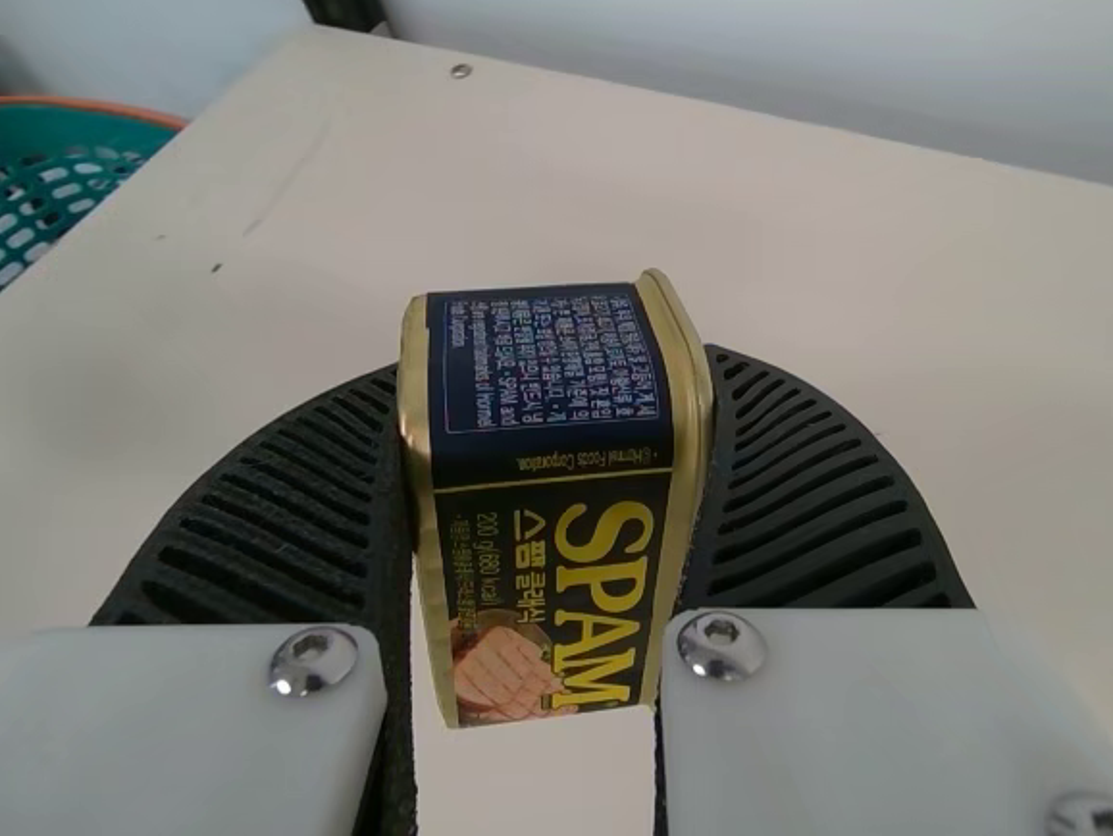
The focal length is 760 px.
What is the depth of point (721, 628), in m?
0.07
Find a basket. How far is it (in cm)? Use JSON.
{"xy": [66, 153], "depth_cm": 71.7}
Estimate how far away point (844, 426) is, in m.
0.10
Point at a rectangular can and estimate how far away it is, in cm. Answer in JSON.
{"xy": [555, 403], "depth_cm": 10.9}
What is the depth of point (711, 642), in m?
0.06
